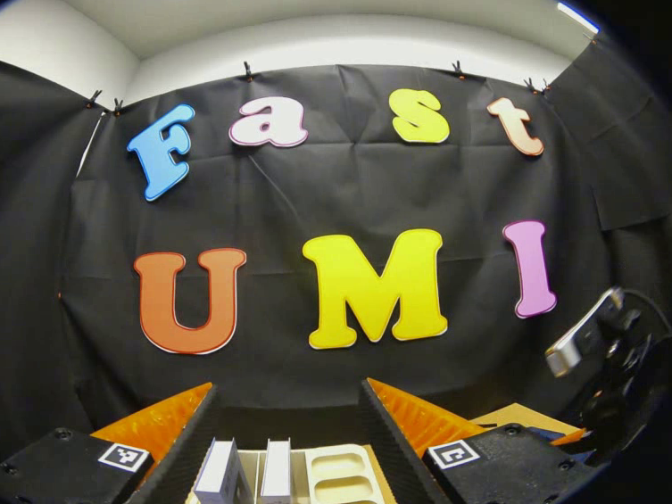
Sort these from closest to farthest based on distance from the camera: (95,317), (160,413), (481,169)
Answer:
(160,413), (95,317), (481,169)

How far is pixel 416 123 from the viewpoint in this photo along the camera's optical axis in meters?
0.811

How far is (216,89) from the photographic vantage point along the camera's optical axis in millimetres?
788

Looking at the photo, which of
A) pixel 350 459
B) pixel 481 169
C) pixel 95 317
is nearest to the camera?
pixel 350 459

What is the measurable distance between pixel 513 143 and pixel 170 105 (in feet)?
3.858

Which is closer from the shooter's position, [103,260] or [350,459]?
[350,459]

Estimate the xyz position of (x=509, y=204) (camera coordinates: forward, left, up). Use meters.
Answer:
(0.716, -0.511, 0.159)

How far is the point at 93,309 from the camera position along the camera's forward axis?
0.543 metres

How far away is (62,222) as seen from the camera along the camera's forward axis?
53.2 cm

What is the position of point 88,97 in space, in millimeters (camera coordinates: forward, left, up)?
(646, 947, 745)

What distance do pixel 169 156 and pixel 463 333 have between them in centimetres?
97.4

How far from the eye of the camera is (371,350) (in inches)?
25.30

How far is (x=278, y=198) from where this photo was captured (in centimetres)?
68.5

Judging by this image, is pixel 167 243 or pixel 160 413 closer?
pixel 160 413

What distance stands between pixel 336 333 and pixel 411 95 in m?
0.911

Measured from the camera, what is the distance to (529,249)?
674 mm

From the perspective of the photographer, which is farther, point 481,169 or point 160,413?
point 481,169

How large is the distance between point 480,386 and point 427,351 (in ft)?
0.740

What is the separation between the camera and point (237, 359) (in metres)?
0.600

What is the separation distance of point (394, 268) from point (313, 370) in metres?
0.332

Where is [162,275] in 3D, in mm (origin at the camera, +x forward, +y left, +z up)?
(603, 420, -62)

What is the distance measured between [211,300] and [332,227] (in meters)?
0.349

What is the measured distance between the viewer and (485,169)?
0.743 m
